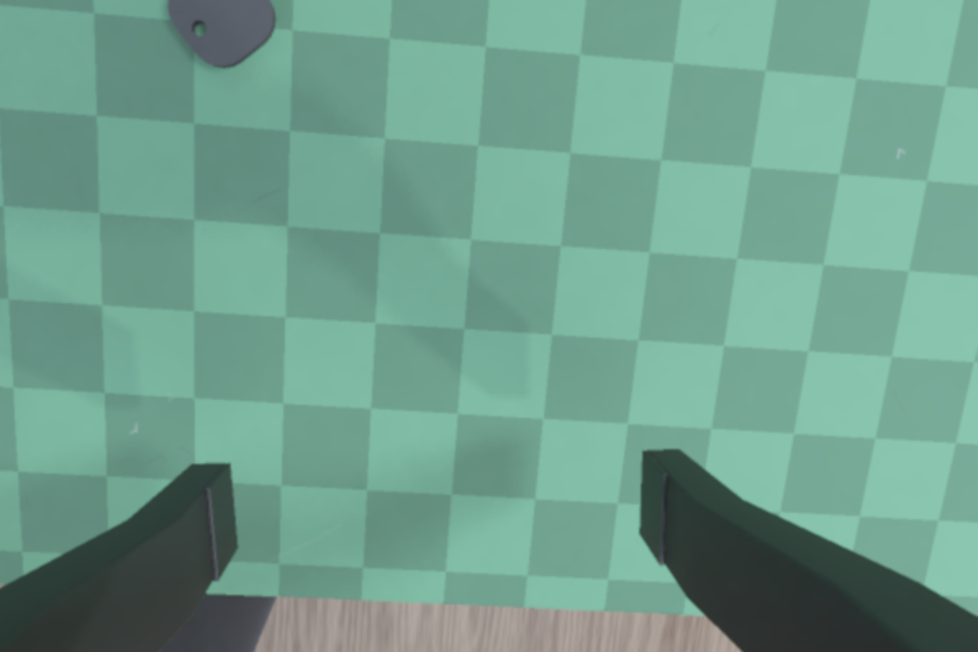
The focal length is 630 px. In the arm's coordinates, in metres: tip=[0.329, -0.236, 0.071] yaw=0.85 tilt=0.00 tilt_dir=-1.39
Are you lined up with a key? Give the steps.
Key: pixel (235, 0)
Spot straight below the gripper: (438, 439)
Error right in the image ≈ -0.050 m
Error up in the image ≈ 0.124 m
Image right, in the arm's axes = (cos(yaw), sin(yaw)) = (cos(0.85), sin(0.85)) = (0.660, 0.751)
Image up, in the arm's axes = (-sin(yaw), cos(yaw)) = (-0.751, 0.660)
Move = error right × image right + error up × image up = -0.050 × (0.660, 0.751) + 0.124 × (-0.751, 0.660) = (-0.126, 0.044) m
Target = tip + move = (0.329, -0.236) + (-0.126, 0.044) = (0.203, -0.192) m
Length of the move = √((-0.126)² + 0.044²) = 0.133 m
Lined up (within 0.02 m)? 0.133 ≥ 0.02, so no
